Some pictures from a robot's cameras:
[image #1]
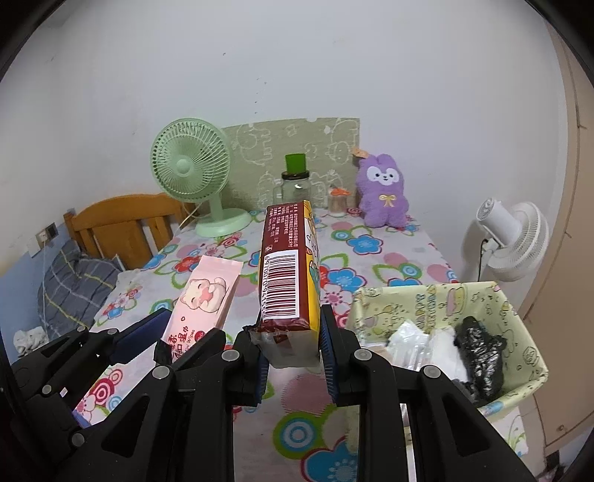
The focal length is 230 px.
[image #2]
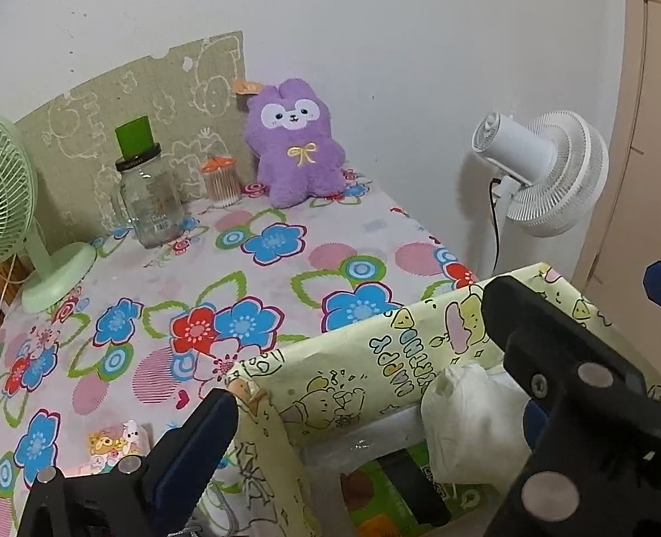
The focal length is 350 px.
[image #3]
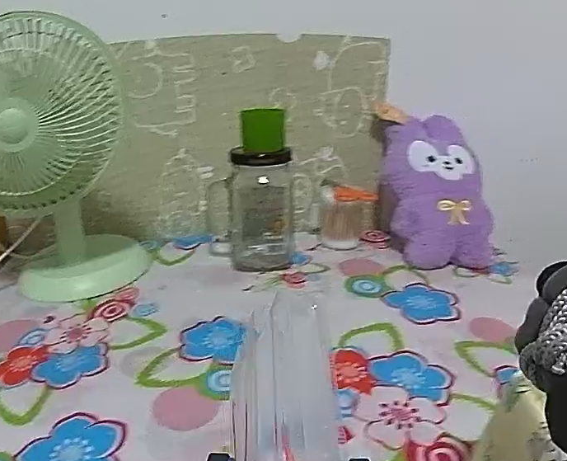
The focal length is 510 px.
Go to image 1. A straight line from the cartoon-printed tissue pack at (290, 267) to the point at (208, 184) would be 49.1 cm long.
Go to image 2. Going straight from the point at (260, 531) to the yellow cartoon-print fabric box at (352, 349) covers 9.5 cm.
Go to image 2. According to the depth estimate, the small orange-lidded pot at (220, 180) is 51.6 cm from the camera.
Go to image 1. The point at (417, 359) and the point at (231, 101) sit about 74.7 cm from each other.
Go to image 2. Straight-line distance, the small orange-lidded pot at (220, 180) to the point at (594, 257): 121.1 cm.
